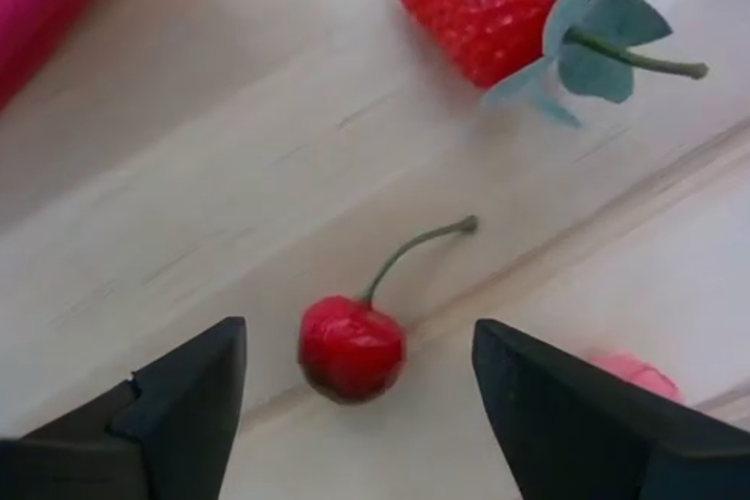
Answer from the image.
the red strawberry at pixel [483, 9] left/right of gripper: Right.
